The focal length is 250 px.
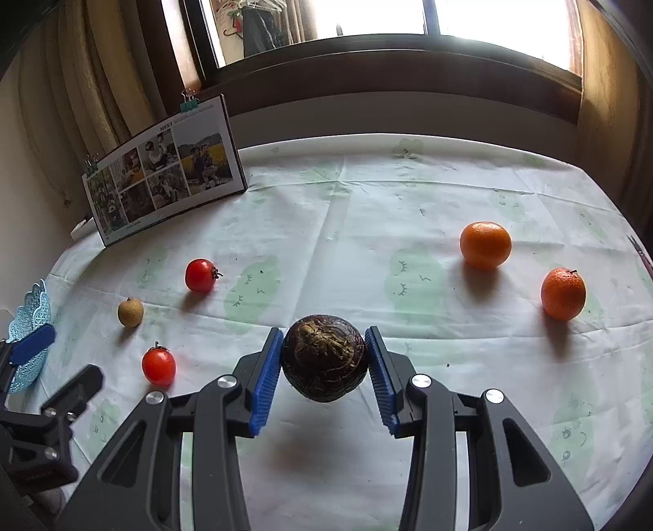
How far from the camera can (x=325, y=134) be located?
1.933 feet

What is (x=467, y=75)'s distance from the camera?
1.282 ft

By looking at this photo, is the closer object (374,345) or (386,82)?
(374,345)

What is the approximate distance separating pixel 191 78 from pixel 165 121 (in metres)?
0.534

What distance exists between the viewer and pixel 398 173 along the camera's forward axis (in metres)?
0.275

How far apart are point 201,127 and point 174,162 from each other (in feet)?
0.207

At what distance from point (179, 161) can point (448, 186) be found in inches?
13.59

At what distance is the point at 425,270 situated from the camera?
175 mm

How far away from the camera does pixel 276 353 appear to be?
0.101m

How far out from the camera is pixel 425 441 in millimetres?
49

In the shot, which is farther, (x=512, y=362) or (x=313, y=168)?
(x=313, y=168)

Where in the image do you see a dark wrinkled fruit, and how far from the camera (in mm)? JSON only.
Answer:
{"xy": [324, 357], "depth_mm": 99}

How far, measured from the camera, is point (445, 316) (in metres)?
0.145

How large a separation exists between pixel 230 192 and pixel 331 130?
395 mm

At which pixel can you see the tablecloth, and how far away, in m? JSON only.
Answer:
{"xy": [366, 212], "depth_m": 0.232}

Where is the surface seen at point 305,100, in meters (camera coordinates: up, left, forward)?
(0.433, 0.048, 0.538)

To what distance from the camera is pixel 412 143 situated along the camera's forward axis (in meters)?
0.305

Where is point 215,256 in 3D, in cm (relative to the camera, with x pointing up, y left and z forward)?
(1.2, 10.6, 22.9)

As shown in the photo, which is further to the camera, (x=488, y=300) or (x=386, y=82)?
(x=386, y=82)
